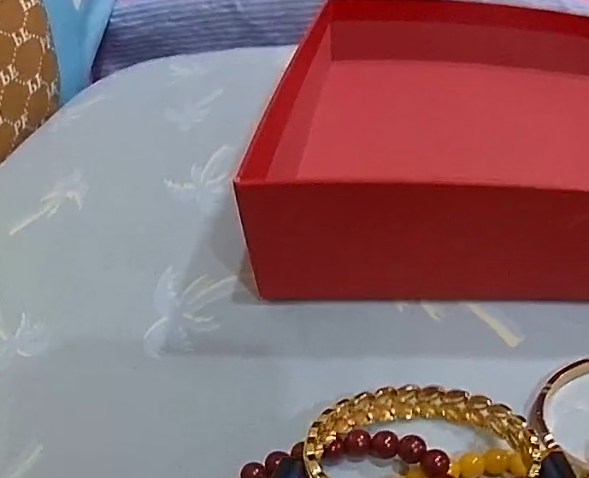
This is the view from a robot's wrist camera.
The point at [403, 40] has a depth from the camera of 34.3 cm.
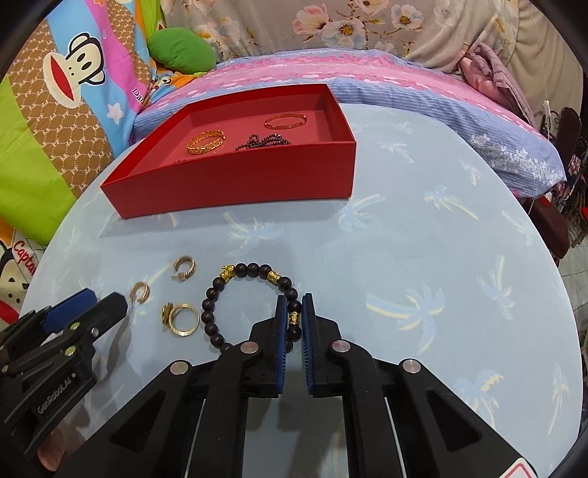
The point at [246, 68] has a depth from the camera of 60.6 cm.
